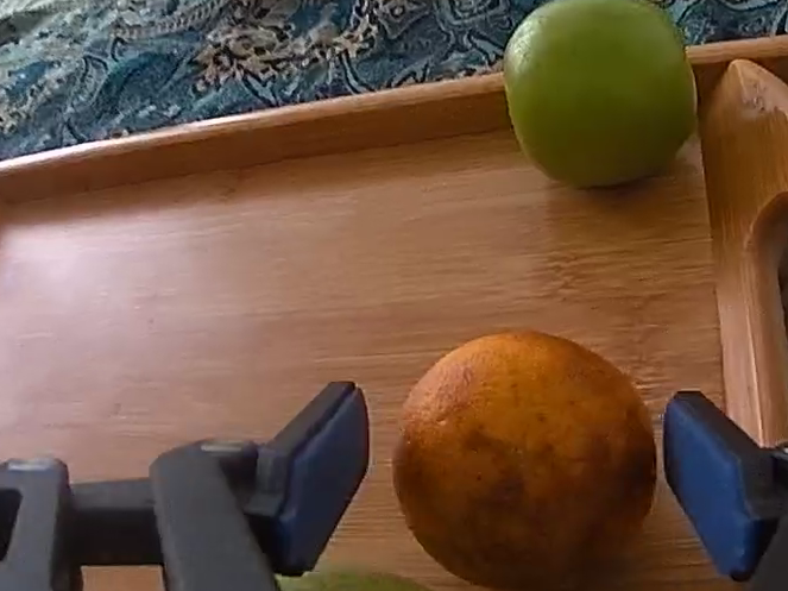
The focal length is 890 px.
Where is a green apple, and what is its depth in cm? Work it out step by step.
Location: (601, 106)
Opposite edges: (506, 104), (693, 72)
Size in the image = sqrt((693 - 506)^2 + (104 - 72)^2) = 190 px
Real size: about 5.3 cm
Distance = focal length * real size / size in the image = 890 * 5.3 / 190 = 24.8 cm
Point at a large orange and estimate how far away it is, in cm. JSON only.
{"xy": [527, 460], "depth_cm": 15.0}
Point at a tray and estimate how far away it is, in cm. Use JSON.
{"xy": [245, 288], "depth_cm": 27.0}
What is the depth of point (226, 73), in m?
0.40
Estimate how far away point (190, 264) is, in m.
0.29
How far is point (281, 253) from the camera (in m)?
0.28
